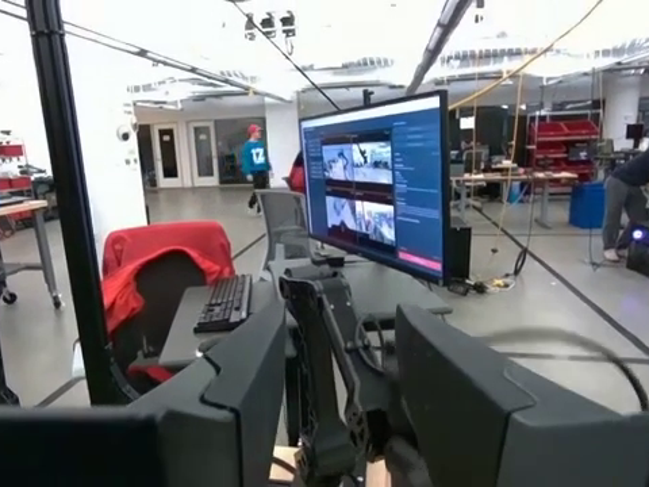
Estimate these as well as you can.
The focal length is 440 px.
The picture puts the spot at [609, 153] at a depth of 558 centimetres.
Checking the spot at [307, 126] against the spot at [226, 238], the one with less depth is the spot at [307, 126].
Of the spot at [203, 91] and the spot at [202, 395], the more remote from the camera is the spot at [203, 91].
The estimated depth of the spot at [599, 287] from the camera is 398 centimetres.
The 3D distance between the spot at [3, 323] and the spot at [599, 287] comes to 507 centimetres.
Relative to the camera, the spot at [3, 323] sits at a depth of 340 centimetres.
